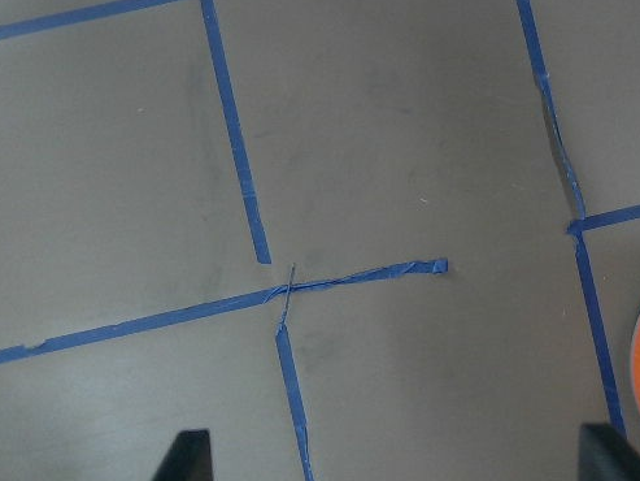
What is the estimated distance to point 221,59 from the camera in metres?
0.46

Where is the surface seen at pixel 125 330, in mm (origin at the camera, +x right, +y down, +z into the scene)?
(-147, 68, 463)

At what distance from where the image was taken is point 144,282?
0.46 metres

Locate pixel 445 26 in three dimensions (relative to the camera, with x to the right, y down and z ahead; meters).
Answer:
(0.096, -0.163, 0.451)

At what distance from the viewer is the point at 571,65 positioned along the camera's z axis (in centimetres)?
45.0

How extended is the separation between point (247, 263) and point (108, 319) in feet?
0.37

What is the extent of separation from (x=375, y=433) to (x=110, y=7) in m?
0.38

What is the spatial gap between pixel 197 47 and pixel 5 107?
0.495ft

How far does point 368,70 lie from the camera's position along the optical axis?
0.45 meters

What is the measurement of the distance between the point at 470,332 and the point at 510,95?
18.3 cm

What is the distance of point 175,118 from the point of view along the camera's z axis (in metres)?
0.46

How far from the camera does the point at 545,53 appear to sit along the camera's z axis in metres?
0.45

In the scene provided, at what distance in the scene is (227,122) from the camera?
1.498ft

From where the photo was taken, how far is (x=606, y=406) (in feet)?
1.51

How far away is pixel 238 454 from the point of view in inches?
18.30

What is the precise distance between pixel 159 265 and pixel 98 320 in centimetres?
6.1

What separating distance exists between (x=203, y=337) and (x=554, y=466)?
0.942 feet

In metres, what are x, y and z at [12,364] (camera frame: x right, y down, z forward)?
(-0.231, 0.093, 0.465)
